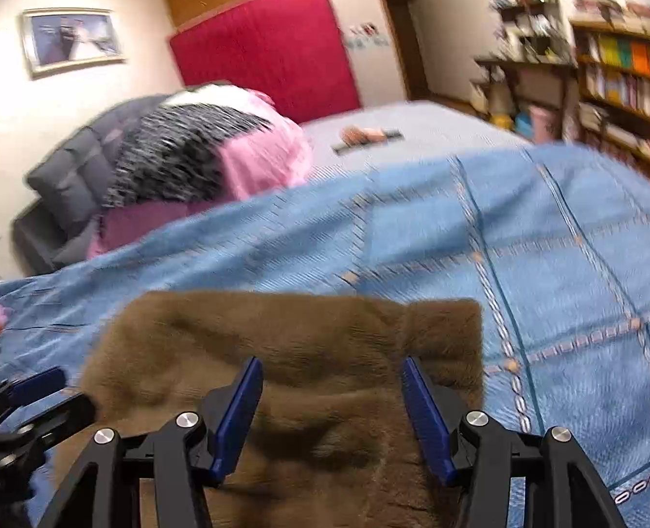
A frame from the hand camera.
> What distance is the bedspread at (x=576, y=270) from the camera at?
Somewhere near 20.8 centimetres.
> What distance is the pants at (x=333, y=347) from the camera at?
Somewhere near 14.6 centimetres.
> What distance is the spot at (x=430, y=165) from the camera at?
Somewhere near 39.9 centimetres.
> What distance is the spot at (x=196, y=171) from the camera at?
Somewhere near 80.0 centimetres.
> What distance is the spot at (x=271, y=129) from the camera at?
Somewhere near 120.2 centimetres.
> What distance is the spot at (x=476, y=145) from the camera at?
Somewhere near 101.8 centimetres.
